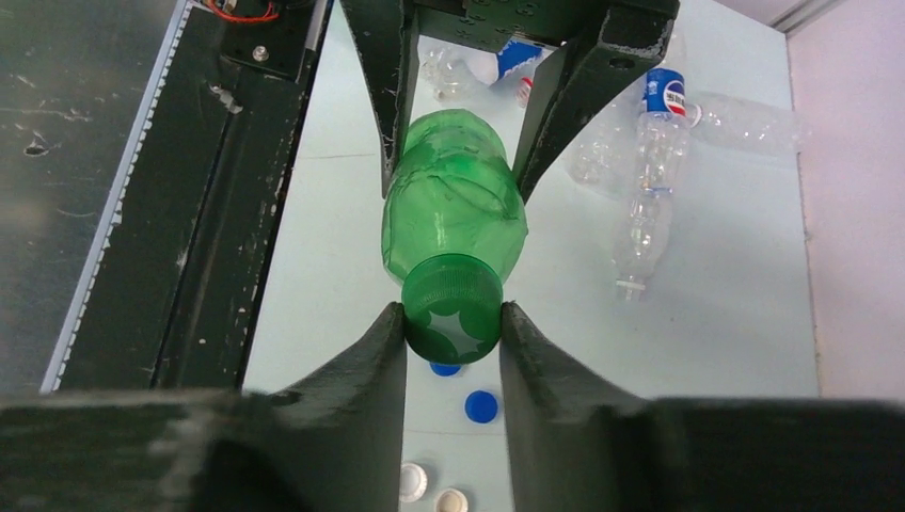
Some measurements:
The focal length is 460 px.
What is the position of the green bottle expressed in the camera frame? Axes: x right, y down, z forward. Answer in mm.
(-1, -16, 158)
